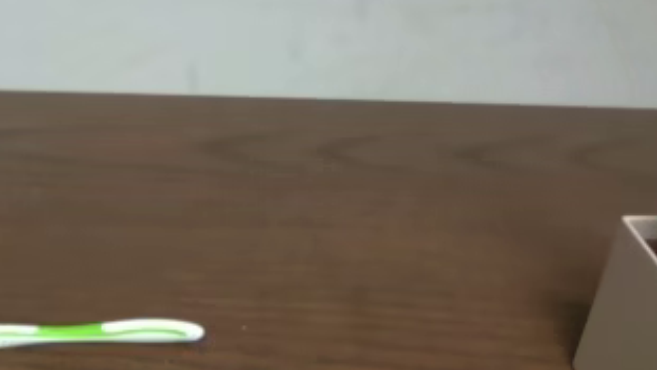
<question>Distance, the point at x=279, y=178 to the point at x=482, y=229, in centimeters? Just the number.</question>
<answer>14.8</answer>
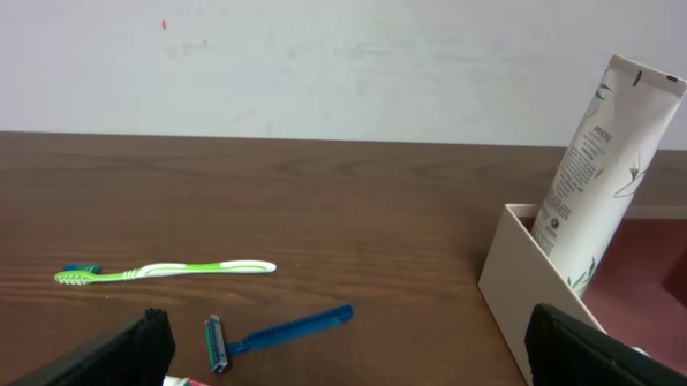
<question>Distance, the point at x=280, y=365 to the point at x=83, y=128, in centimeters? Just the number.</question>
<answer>53.6</answer>
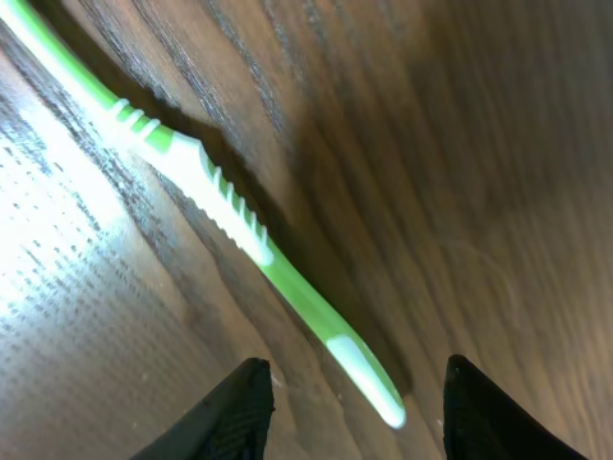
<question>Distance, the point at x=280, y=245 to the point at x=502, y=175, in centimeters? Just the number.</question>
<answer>7.0</answer>
